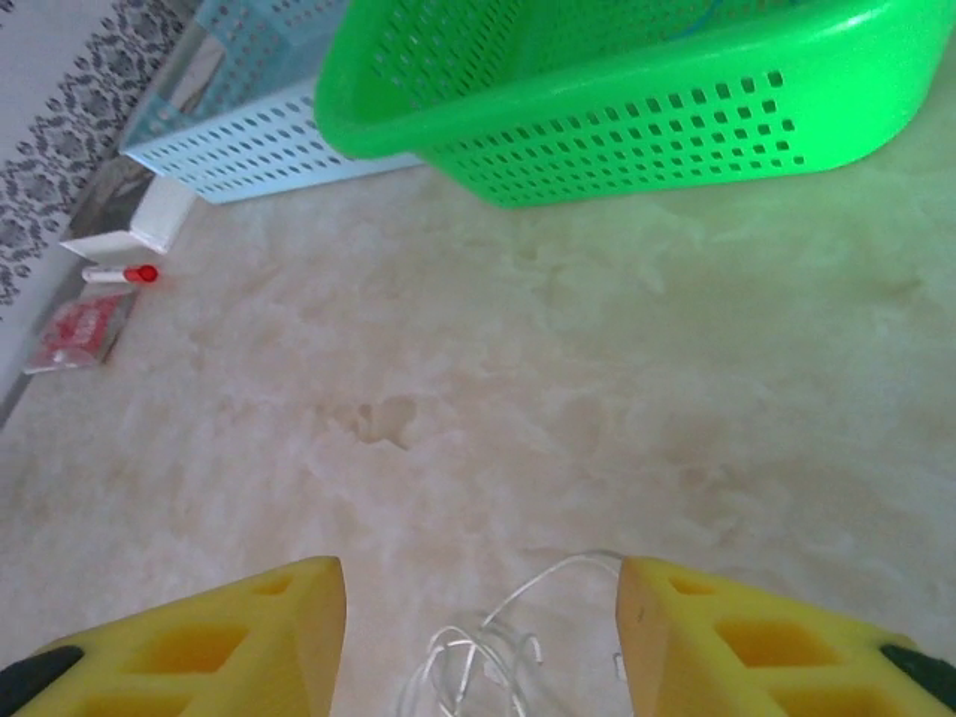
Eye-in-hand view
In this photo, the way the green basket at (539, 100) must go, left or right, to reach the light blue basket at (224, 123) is left.
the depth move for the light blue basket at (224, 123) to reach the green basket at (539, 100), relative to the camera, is closer
